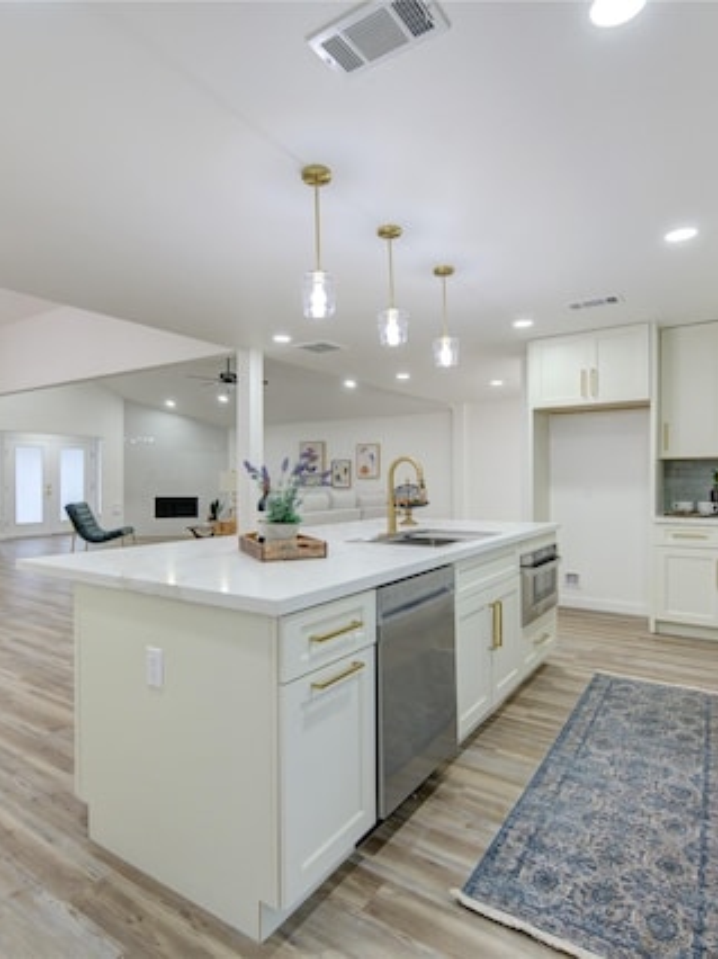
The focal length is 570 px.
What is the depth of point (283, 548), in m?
2.182
